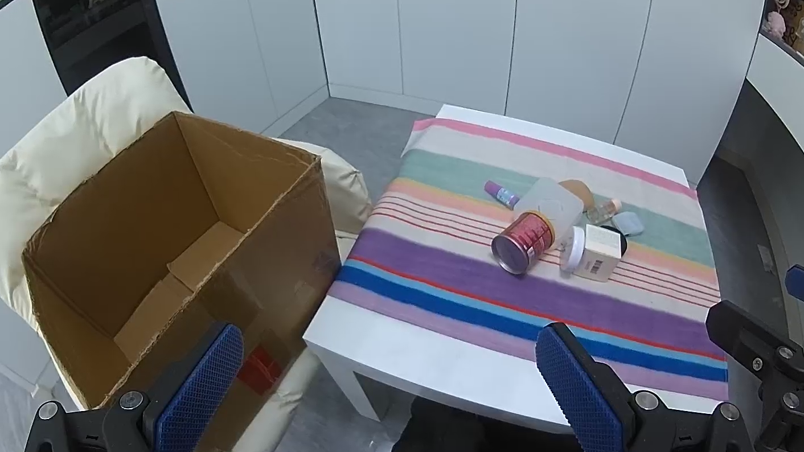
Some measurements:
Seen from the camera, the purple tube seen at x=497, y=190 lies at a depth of 19.4 inches.
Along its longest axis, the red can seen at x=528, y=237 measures 3.2 inches.
